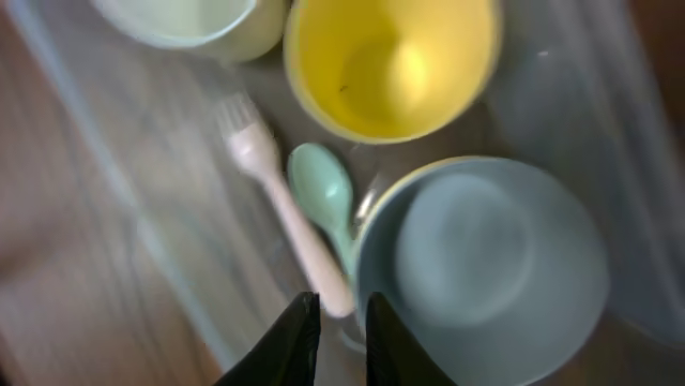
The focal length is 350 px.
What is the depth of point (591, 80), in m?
0.21
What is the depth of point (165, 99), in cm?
22.3
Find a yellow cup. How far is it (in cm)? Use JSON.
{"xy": [391, 59], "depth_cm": 20.2}
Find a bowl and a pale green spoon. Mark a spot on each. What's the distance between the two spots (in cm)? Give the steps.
Bowl: at (482, 252), depth ≈ 20.5 cm
Pale green spoon: at (317, 175), depth ≈ 22.0 cm
Difference across the image ≈ 10.9 cm
Depth difference = 22.0 - 20.5 = 1.5 cm
Straight-line distance = sqrt(difference across the image^2 + depth difference^2) = sqrt(10.9^2 + 1.5^2) = 11.0 cm
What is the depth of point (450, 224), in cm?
20.3
